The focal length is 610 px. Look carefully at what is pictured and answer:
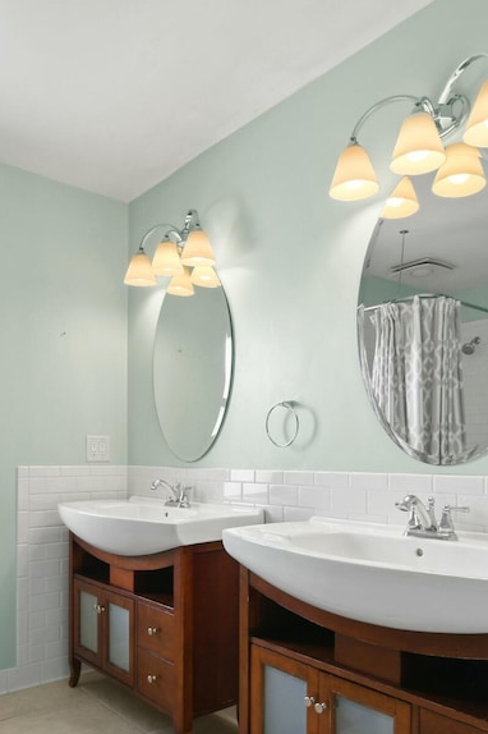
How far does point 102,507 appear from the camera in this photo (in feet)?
9.13

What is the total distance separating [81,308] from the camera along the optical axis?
3140 millimetres

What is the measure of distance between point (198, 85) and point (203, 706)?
2275 millimetres

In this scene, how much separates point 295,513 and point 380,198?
112 cm

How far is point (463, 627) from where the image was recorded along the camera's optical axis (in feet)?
3.76

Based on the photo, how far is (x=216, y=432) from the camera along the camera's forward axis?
104 inches

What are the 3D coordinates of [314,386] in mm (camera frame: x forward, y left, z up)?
(2240, -258, -82)

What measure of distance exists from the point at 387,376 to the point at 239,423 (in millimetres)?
762

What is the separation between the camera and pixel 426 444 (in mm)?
1852

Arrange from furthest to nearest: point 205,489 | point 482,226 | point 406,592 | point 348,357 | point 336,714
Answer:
point 205,489 → point 348,357 → point 482,226 → point 336,714 → point 406,592

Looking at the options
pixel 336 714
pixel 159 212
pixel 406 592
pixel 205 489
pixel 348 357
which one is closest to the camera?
pixel 406 592

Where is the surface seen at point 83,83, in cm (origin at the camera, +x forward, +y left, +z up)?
(242, 59, 102)

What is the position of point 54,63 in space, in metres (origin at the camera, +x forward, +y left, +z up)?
(2.31, 0.67, 1.04)

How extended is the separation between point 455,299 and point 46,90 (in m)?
1.70

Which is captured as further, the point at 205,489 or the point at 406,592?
the point at 205,489

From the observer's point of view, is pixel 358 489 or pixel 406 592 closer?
pixel 406 592

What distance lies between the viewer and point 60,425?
2.98 meters

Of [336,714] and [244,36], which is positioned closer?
[336,714]

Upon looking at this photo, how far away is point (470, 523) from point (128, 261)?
7.63 feet

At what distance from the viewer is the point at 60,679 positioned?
109 inches

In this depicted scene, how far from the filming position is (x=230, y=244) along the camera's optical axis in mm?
2700

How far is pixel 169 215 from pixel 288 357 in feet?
3.67

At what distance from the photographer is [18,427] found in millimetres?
2841
